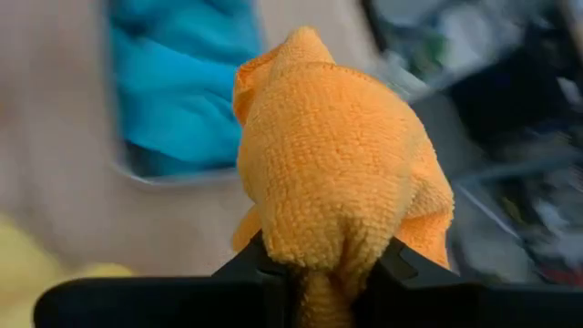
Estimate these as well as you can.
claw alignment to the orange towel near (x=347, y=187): 0.2 centimeters right, 2.6 centimeters up.
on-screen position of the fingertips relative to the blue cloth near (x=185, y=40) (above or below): Below.
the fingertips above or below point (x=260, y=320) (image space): Above.
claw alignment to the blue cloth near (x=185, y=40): 10.6 centimeters left, 6.8 centimeters up.
